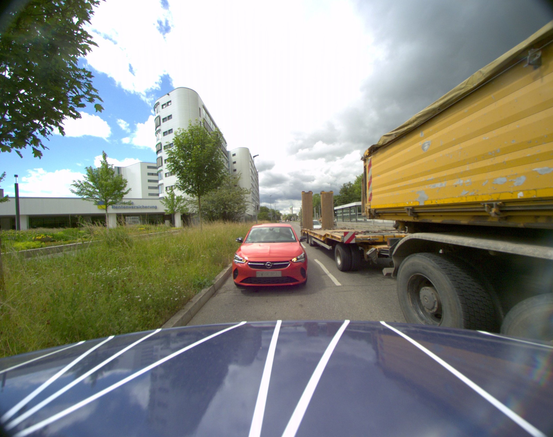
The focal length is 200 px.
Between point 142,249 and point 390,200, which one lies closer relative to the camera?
point 390,200

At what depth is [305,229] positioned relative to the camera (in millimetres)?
14461

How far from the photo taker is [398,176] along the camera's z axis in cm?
255

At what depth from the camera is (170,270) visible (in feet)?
17.7

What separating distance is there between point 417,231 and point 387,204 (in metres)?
0.60

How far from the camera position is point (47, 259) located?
6.70m

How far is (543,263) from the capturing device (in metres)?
1.52

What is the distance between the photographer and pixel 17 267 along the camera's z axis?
5.08m

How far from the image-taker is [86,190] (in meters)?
15.3

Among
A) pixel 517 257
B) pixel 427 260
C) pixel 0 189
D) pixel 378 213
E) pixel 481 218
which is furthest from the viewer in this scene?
pixel 0 189

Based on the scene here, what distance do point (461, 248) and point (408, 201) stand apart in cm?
78

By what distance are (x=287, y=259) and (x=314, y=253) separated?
542 centimetres

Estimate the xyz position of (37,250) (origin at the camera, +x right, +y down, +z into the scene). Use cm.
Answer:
(-1235, 165, 1060)

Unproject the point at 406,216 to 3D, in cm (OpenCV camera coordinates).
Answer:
(157, -2, 239)

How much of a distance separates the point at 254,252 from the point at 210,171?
25.8 ft

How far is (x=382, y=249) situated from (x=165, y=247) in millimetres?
6480

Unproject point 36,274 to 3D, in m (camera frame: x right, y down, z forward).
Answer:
(-5.79, 1.37, 4.96)

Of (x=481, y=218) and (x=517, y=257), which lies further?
(x=517, y=257)

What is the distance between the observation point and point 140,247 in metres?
6.32

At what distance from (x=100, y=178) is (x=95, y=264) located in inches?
566

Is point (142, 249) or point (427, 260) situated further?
point (142, 249)

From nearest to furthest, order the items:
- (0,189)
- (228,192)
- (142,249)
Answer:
(142,249) → (0,189) → (228,192)

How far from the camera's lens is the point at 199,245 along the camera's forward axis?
7.36 meters
